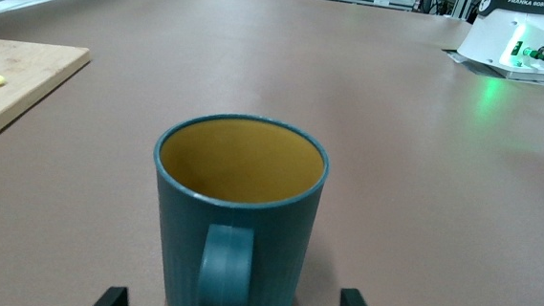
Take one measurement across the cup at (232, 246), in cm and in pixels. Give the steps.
True span ~ 7.2 cm
Endpoints: (161, 252), (308, 240)
Span in pixels = sqrt((308 - 161)**2 + (252 - 240)**2) = 147 px
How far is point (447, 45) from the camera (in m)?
0.924
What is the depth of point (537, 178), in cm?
38.1
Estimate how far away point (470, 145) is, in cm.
43.1
